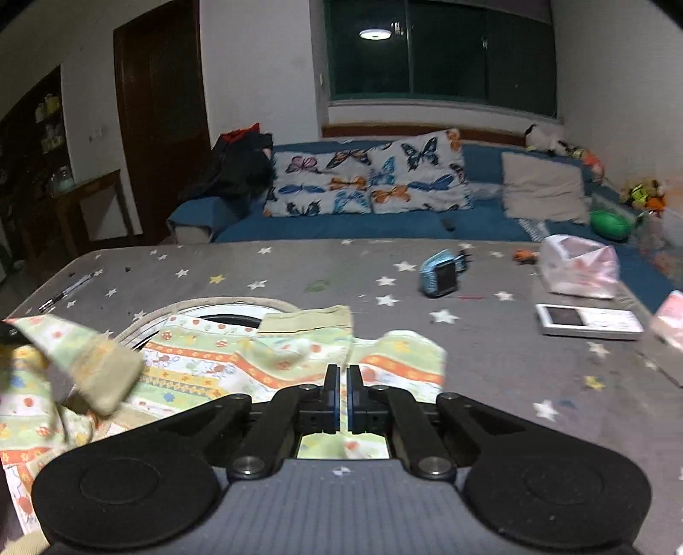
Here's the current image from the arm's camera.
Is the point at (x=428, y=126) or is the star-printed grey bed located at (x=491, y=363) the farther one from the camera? point at (x=428, y=126)
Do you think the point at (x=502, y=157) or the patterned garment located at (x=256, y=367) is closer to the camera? patterned garment located at (x=256, y=367)
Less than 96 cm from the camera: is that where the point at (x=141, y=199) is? no
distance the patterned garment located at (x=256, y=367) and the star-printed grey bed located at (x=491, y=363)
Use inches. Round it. 9
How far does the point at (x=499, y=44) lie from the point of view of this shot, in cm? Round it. 183
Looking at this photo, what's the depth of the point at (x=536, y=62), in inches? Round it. 72
